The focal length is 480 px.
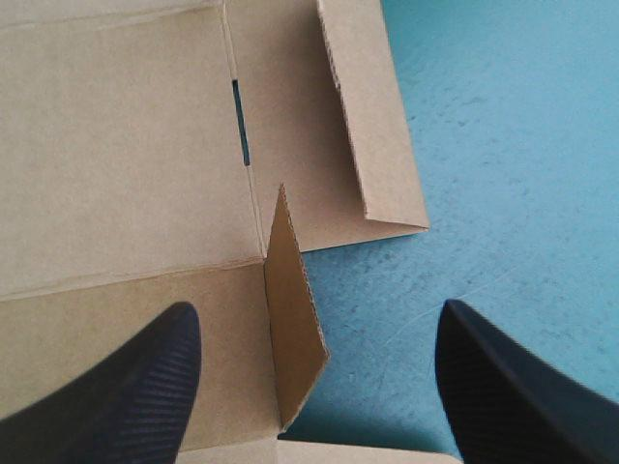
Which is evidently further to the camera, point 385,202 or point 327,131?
point 327,131

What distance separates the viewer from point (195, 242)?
11.49 inches

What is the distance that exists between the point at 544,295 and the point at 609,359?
0.053 meters

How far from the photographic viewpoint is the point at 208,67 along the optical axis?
317 mm

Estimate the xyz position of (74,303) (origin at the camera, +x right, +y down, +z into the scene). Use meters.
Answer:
(-0.135, 0.054, 0.278)

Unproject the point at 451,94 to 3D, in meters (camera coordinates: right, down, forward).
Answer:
(0.096, -0.078, 0.324)

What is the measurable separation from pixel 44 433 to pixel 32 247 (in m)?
0.255

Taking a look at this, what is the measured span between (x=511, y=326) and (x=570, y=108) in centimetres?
15.3

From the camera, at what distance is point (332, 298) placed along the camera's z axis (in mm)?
291

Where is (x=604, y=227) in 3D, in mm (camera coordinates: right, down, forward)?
(190, 12, 310)

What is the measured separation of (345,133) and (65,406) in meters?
0.256

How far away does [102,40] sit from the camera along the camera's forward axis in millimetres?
317

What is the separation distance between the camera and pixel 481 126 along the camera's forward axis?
0.320 meters

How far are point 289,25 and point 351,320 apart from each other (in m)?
0.199

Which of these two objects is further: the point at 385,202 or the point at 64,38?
the point at 64,38

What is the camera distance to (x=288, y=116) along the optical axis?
31.2 centimetres

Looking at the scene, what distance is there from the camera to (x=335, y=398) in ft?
0.916

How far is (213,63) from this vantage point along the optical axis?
0.318m

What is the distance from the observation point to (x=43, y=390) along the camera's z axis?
10.30 inches

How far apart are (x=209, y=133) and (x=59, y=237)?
0.109 meters
